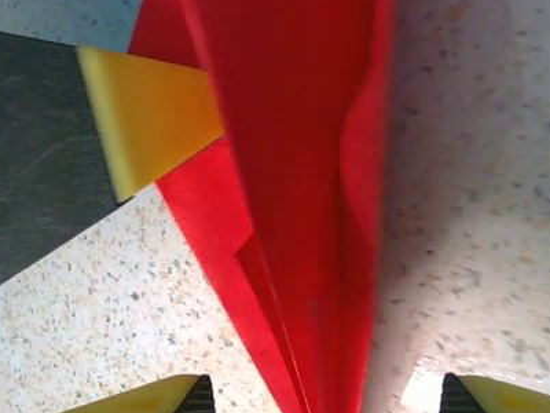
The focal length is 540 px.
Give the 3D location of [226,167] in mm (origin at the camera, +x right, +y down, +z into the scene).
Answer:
(-15, -12, 166)

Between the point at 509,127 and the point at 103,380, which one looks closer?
the point at 509,127

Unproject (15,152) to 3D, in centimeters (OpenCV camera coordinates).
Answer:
(-5.6, -1.2, 12.0)

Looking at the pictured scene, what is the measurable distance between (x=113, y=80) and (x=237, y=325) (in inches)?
3.54

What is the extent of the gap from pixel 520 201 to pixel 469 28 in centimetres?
4.1

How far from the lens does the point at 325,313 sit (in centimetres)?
13.8

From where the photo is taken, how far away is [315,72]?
4.73 inches

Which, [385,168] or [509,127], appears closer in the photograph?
[509,127]

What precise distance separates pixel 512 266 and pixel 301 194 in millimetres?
51

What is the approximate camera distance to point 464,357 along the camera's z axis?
0.426ft

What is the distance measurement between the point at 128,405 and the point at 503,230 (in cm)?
8.7

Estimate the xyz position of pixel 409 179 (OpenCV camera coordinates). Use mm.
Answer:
(34, -7, 134)

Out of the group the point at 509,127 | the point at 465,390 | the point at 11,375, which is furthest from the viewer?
the point at 11,375

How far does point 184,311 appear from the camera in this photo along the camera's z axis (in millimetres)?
196

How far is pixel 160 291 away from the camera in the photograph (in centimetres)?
20.4

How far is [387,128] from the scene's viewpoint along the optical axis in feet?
0.45

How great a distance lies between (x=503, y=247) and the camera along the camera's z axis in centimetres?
12.0

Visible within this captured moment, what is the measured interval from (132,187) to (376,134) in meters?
0.06

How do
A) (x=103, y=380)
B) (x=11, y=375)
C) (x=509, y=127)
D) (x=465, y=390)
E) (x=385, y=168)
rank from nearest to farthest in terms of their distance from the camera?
(x=465, y=390) → (x=509, y=127) → (x=385, y=168) → (x=103, y=380) → (x=11, y=375)

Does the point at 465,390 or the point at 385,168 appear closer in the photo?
the point at 465,390

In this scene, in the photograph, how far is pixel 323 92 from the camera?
123 mm

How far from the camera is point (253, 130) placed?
0.12 meters

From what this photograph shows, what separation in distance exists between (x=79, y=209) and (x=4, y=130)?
0.02 meters
